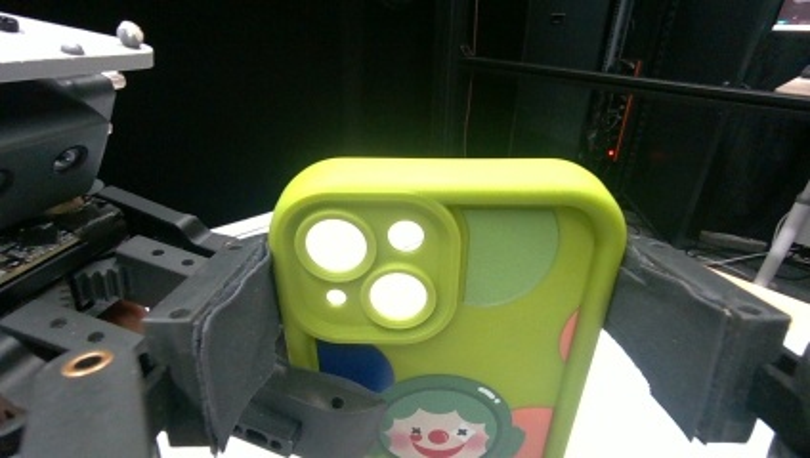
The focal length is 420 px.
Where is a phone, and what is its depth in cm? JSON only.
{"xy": [447, 256], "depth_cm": 8.3}
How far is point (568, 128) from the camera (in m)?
1.436
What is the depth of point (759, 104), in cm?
85.0
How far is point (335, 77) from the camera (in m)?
1.028
